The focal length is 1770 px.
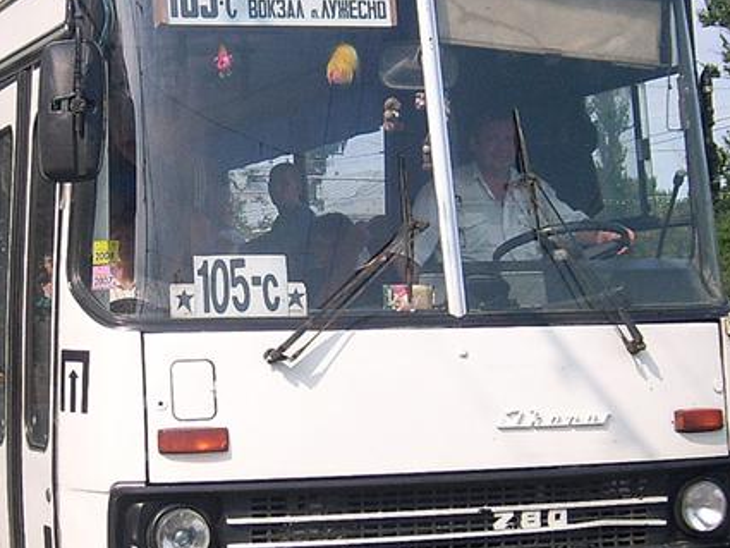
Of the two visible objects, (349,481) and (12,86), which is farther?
(12,86)

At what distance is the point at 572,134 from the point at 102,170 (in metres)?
1.87

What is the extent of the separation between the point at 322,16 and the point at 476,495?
1853mm

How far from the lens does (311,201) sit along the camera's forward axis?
252 inches

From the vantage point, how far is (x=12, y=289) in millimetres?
7112

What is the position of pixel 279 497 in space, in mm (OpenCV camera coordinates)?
(-298, 775, 6133)

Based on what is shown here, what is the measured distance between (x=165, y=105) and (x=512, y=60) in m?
1.40

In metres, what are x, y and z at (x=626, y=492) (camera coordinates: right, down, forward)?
(0.97, 0.82, 6.70)

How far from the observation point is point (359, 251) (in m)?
6.46

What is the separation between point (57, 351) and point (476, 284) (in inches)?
61.5

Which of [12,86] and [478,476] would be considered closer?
[478,476]

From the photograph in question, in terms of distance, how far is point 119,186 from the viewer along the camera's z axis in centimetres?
624

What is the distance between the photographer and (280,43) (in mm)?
6534

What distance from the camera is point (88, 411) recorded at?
6139 millimetres

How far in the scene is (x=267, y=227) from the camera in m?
6.35

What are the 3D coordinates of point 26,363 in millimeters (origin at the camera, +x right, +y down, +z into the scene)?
(-1329, 350, 6886)

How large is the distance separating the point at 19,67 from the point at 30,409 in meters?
1.53

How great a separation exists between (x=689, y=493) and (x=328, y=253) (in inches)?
66.2

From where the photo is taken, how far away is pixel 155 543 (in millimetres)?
5980

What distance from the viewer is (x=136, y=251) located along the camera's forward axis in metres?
6.20
